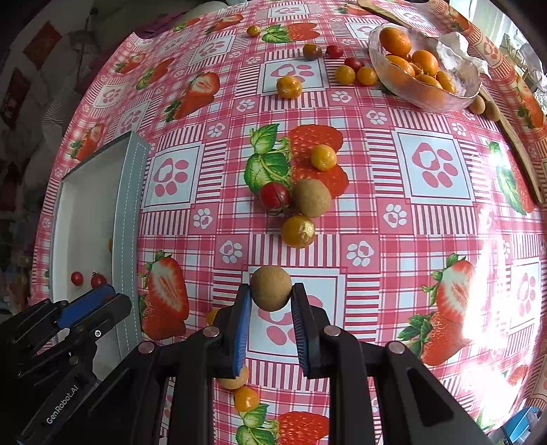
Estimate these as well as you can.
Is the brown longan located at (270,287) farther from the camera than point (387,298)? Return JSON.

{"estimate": false}

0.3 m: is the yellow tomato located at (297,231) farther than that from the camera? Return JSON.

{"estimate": false}

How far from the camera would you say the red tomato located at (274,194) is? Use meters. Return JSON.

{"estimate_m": 0.148}

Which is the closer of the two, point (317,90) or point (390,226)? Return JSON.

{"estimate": "point (390,226)"}

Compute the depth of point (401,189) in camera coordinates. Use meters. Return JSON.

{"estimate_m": 0.146}

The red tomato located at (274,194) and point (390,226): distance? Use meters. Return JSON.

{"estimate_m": 0.088}

